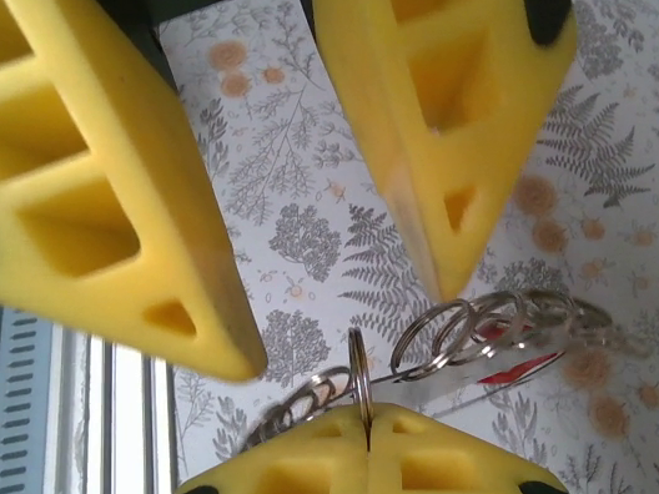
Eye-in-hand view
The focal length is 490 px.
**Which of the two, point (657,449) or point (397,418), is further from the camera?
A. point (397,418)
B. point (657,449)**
B. point (657,449)

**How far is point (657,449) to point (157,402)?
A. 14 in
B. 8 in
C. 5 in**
A. 14 in

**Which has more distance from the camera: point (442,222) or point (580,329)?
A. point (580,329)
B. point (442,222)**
A. point (580,329)

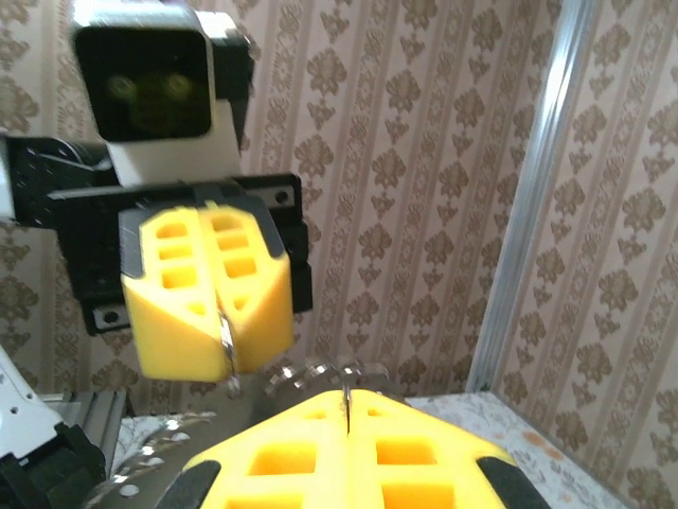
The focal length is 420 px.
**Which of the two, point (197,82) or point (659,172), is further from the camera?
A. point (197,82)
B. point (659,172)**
B. point (659,172)

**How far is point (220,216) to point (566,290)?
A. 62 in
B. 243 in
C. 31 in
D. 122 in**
C. 31 in

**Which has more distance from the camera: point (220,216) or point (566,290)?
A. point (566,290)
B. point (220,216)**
A. point (566,290)

